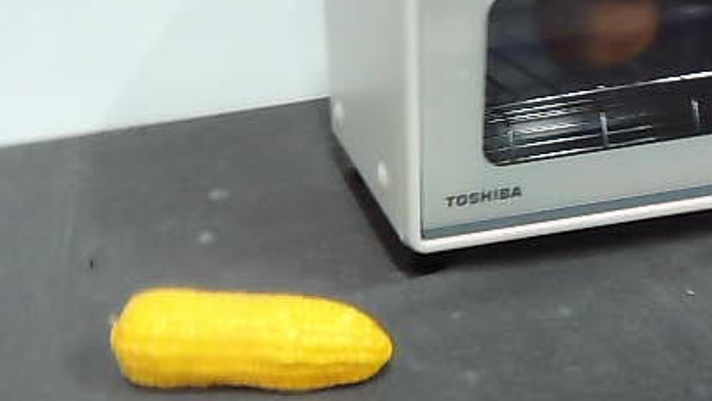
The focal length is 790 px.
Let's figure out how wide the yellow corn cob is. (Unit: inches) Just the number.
1.8

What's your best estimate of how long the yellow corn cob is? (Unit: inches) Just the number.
5.3

